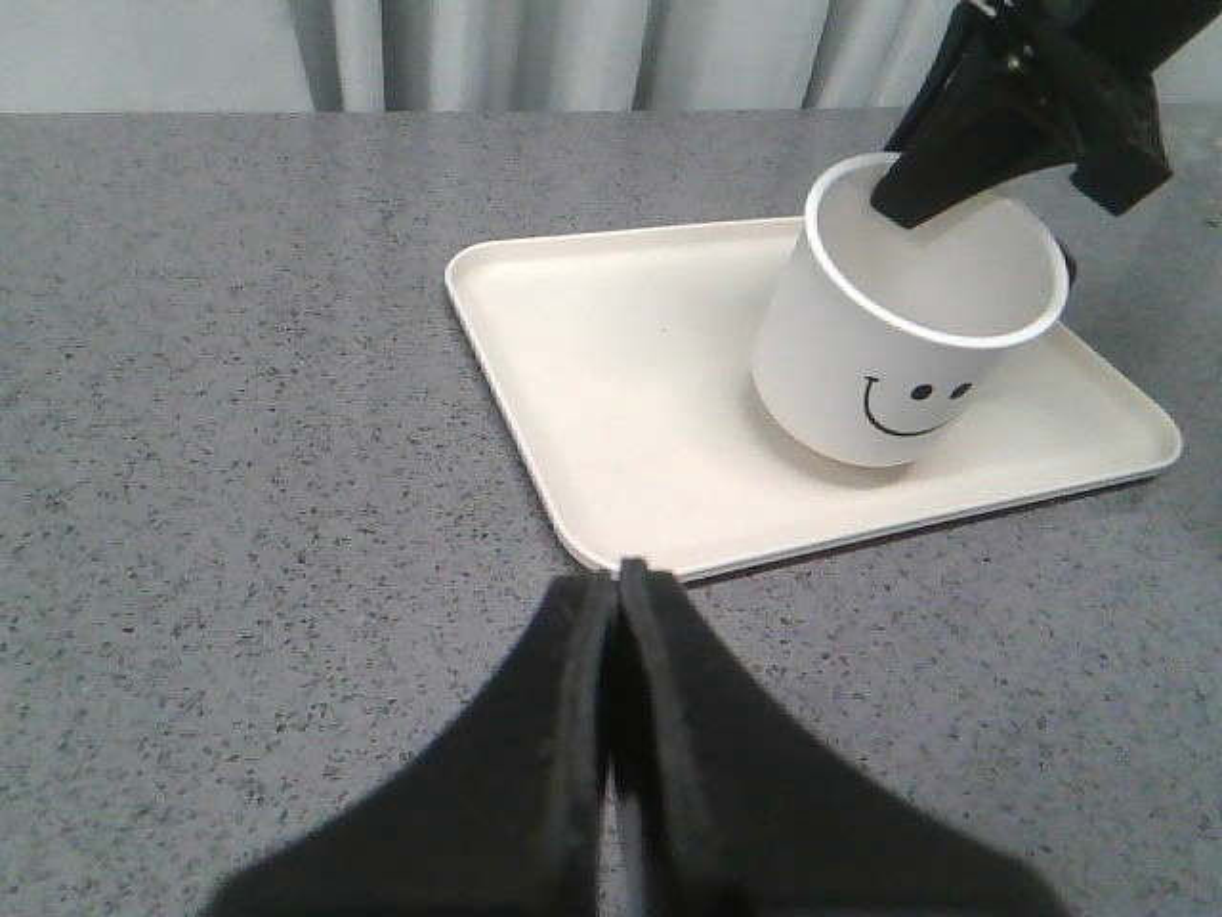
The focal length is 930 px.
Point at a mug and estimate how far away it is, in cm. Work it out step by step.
Pixel: (888, 323)
Edges: (782, 274), (999, 358)
Apparent span = √((999 − 782)² + (358 − 274)²) = 233 px
Real span ≈ 8.2 cm
Depth = focal length × real span / apparent span = 930 × 8.2 / 233 = 32.7 cm
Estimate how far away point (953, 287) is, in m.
0.38
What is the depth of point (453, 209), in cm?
50.6
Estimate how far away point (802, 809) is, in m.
0.07
